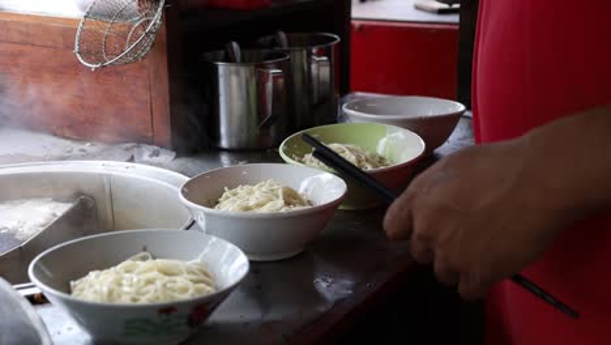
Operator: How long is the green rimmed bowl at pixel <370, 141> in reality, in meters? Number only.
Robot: 0.16
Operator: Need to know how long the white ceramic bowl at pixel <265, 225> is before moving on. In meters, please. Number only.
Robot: 0.14
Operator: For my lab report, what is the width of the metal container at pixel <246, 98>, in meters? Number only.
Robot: 0.12
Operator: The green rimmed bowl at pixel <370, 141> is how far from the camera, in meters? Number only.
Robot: 1.49
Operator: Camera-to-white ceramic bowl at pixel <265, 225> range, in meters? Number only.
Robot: 1.18
